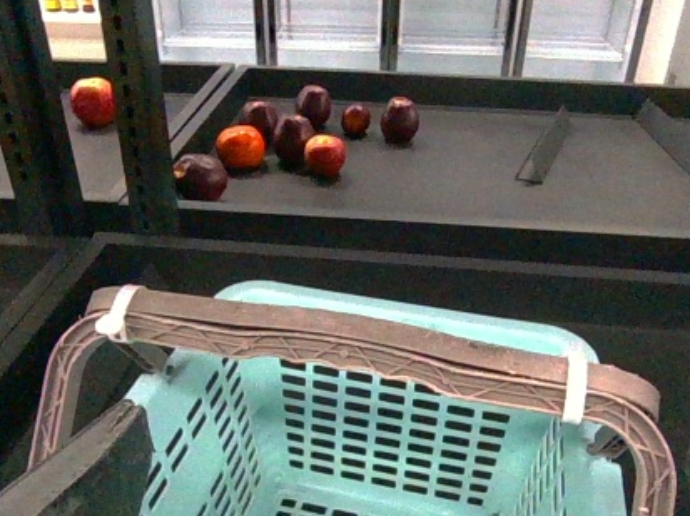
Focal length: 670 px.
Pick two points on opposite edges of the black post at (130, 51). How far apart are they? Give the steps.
Real size ~ 5.6 cm
Edges: (107, 55), (156, 48)
Size in pixels = sqrt((156 - 107)**2 + (55 - 48)**2) = 49 px
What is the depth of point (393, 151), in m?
1.354
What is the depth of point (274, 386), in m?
0.564
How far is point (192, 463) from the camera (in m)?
0.473
